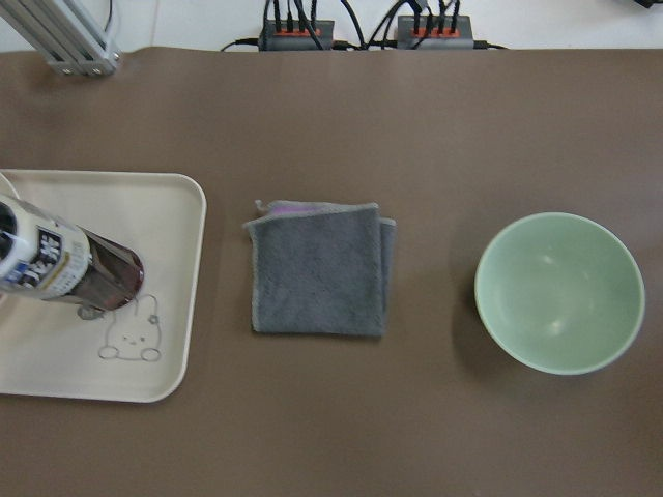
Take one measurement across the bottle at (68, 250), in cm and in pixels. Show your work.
Actual span ≈ 6.2 cm
Endpoints: (57, 300), (74, 224)
Apparent span = √((74 - 57)² + (300 - 224)²) = 78 px
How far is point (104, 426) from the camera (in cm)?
44.2
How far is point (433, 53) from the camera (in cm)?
50.8
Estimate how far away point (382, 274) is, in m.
0.45
